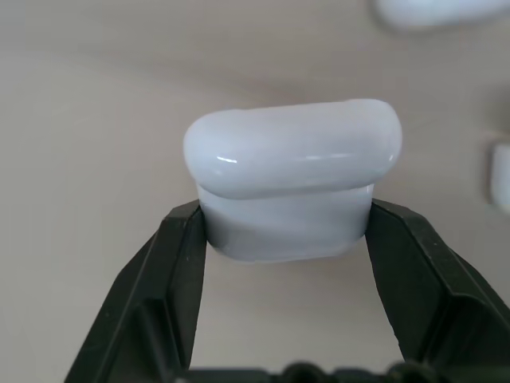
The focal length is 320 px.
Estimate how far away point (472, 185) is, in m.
0.123
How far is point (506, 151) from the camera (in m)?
0.114
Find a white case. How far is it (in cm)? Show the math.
Pixel: (290, 179)
Opposite edges: (198, 190), (385, 174)
Span in the image = sqrt((385 - 198)^2 + (190 - 174)^2) = 188 px
Physical span: about 4.6 cm
Distance = focal length * physical span / span in the image = 320 * 4.6 / 188 = 7.8 cm
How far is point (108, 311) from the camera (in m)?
0.061
